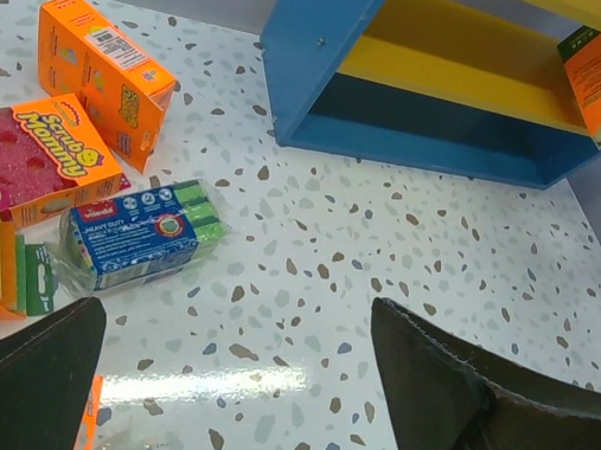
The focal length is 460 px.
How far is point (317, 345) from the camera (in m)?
0.478
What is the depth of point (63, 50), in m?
0.434
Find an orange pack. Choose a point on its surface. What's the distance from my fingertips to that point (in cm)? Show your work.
Where the fingertips would meet: pixel (235, 306), depth ≈ 14.8 cm
Orange pack: pixel (89, 59), depth ≈ 42.3 cm
Forward = object depth − fingertip depth = 42.3 − 14.8 = 27.5 cm
Right of the fingertips ≈ -15.0 cm
Down from the fingertips ≈ -18.1 cm
Straight-line distance = √(forward² + right² + down²) = √(27.5² + (-15.0)² + (-18.1)²) = 36.2 cm
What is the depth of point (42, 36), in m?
0.438
